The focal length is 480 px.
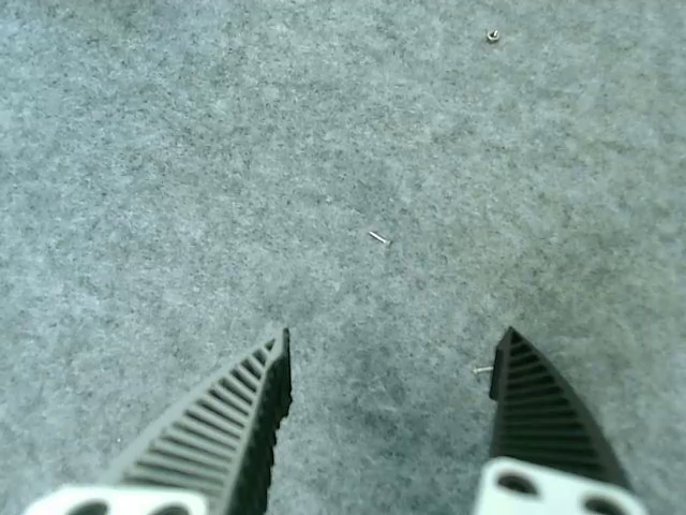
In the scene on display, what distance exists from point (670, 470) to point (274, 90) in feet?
0.573

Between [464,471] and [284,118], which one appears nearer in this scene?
[464,471]

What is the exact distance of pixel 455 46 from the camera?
0.565 ft

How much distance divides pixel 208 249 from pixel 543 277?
0.109 m

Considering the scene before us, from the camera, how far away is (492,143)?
165 mm

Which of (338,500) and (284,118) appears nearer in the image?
(338,500)

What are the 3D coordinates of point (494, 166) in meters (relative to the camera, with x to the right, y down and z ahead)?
(0.052, -0.031, 0.163)

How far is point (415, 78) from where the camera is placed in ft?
0.556

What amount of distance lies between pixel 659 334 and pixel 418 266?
0.078m

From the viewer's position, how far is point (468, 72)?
170mm

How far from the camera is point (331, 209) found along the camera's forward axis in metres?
0.158

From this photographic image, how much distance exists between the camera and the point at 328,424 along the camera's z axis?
0.149 m

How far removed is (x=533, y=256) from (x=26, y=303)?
16.5 centimetres

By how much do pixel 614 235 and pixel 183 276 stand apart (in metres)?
0.141

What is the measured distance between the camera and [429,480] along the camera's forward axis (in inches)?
5.75

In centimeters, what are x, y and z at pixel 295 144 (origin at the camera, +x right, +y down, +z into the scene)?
(-1.6, -3.9, 16.6)

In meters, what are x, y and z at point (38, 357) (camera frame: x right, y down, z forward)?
(-0.096, 0.031, 0.154)

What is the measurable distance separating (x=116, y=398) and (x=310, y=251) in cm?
7.6

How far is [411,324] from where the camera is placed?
0.502 feet

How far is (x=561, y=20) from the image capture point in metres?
0.174
